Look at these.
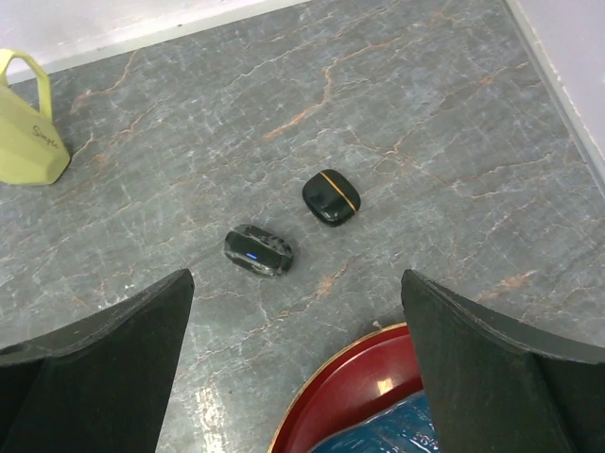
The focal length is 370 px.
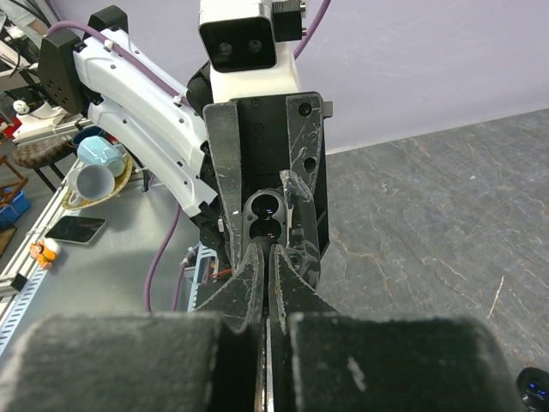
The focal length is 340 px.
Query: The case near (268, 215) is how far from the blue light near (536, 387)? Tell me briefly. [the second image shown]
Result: The distance is about 363 millimetres.
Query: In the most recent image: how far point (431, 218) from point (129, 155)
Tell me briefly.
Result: Best guess: 662 millimetres.
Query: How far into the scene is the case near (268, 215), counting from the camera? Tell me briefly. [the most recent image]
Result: Close to 184 millimetres.
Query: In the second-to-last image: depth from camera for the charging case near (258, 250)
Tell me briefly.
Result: Depth: 330 millimetres.
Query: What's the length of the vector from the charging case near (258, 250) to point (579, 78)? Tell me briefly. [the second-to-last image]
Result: About 358 millimetres, straight-line.
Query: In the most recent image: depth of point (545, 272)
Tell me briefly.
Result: The camera is 439 millimetres from point (545, 272).
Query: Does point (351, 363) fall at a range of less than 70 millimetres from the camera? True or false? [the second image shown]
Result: True
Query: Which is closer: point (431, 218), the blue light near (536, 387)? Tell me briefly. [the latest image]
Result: The blue light near (536, 387) is the nearer one.
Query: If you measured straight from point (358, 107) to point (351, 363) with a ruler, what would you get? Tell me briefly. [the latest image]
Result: 764 millimetres
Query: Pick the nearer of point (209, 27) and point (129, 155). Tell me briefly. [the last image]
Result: Point (209, 27) is the nearer one.
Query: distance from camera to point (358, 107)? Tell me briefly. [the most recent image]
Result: The camera is 736 millimetres from point (358, 107).
